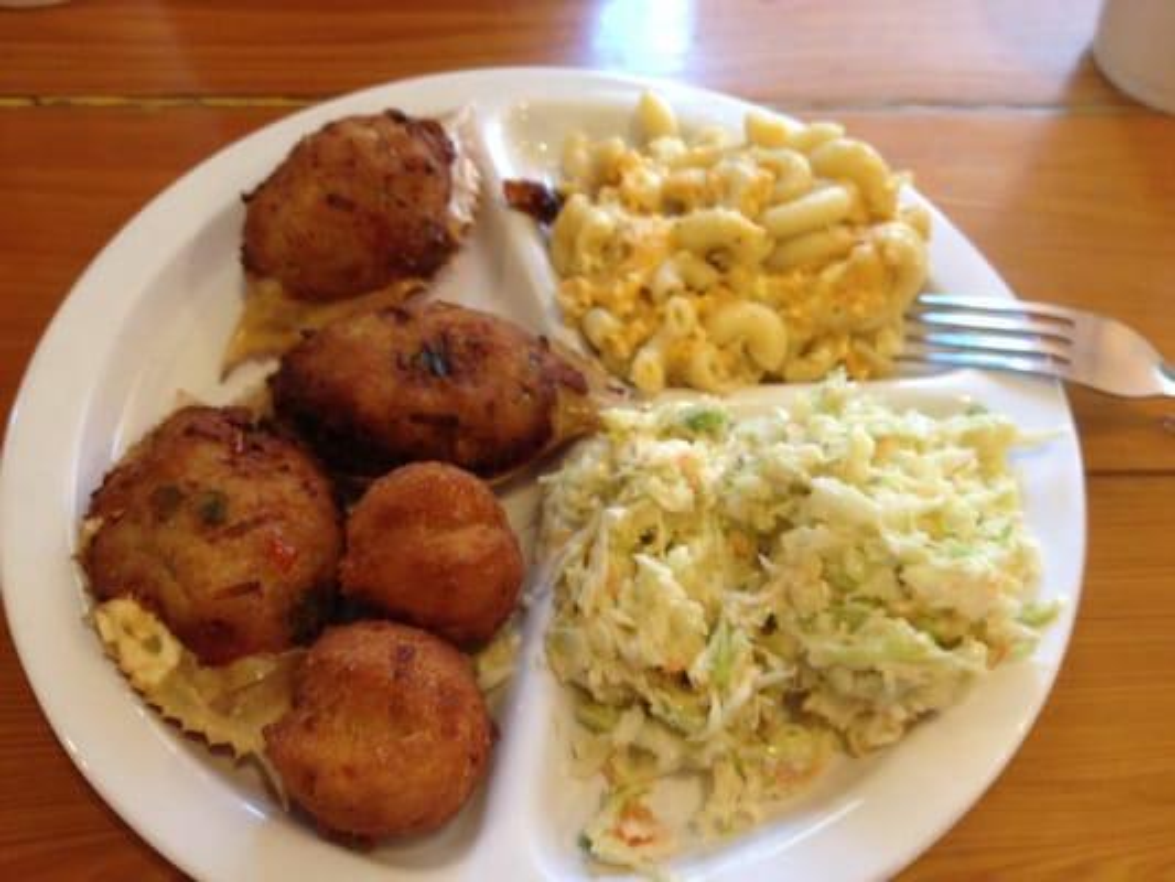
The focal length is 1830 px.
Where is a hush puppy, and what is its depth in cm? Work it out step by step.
Pixel: (382, 733)
Opposite edges: (316, 819), (448, 644)
Apparent size = sqrt((448 - 316)**2 + (819 - 644)**2) = 219 px
Physical size ~ 4.4 cm
Depth = focal length * physical size / apparent size = 1830 * 4.4 / 219 = 36.8 cm
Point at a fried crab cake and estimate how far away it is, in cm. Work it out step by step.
Pixel: (430, 391)
Opposite edges: (272, 386), (589, 400)
Apparent size = sqrt((589 - 272)**2 + (400 - 386)**2) = 317 px
Physical size ~ 7.5 cm
Depth = focal length * physical size / apparent size = 1830 * 7.5 / 317 = 43.3 cm
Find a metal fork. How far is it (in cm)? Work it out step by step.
Pixel: (1037, 342)
Opposite edges: (907, 318), (1173, 369)
Apparent size = sqrt((1173 - 907)**2 + (369 - 318)**2) = 271 px
Physical size ~ 6.9 cm
Depth = focal length * physical size / apparent size = 1830 * 6.9 / 271 = 46.6 cm
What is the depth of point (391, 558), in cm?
39.2
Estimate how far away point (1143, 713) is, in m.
0.419
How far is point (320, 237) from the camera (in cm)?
46.0
